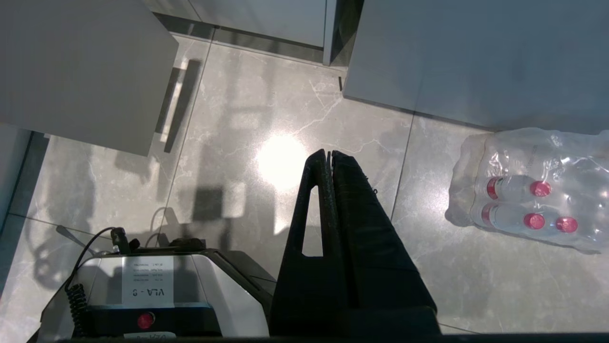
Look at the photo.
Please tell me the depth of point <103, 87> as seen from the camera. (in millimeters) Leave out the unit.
580
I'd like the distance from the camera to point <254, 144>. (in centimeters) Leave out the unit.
82.6
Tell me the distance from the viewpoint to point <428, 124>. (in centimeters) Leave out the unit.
80.7
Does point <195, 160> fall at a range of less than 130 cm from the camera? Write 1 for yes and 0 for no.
1
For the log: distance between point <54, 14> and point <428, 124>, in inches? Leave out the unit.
31.5
